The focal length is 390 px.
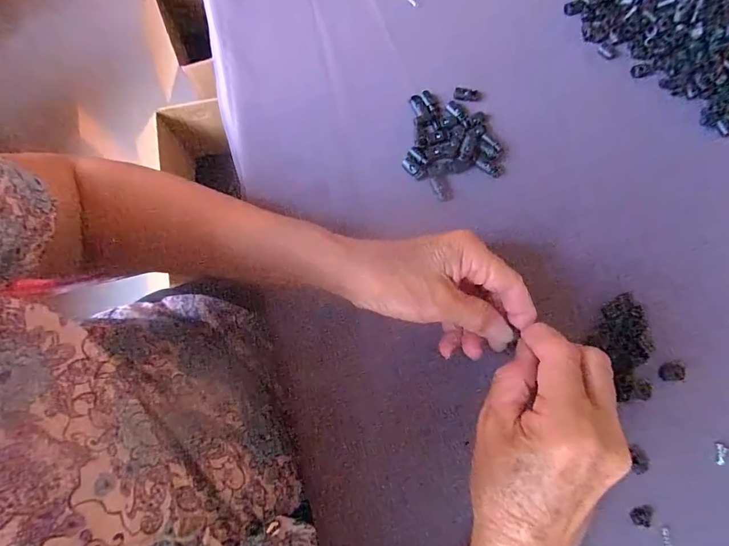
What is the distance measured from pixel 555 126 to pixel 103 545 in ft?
1.562

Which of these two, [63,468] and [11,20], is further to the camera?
[11,20]

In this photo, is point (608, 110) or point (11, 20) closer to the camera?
point (608, 110)

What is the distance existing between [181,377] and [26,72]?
155.3 cm

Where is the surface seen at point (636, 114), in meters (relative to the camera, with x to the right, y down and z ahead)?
(0.261, -0.152, 0.375)

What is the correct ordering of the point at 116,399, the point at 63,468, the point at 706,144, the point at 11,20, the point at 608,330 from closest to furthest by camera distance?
the point at 63,468, the point at 116,399, the point at 608,330, the point at 706,144, the point at 11,20

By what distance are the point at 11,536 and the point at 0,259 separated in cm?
13.6

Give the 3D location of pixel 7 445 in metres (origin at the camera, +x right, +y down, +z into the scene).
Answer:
(-0.142, 0.069, 0.156)

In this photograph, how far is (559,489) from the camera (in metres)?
0.186

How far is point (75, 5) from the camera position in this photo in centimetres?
117.0

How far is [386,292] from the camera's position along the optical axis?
0.243 m

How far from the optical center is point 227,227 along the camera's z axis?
0.268 metres

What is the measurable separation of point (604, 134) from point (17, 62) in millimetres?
1686

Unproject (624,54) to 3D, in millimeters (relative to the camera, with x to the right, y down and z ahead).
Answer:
(242, -204, 365)

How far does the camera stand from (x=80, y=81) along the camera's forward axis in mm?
1283

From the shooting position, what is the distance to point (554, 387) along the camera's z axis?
0.669ft

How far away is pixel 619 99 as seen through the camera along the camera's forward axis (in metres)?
0.376

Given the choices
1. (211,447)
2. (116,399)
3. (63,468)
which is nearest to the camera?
(63,468)

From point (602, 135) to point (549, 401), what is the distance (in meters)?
0.313

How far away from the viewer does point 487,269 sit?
0.828ft

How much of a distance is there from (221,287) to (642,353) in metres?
0.357

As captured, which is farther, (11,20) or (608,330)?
(11,20)

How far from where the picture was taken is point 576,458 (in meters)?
0.183
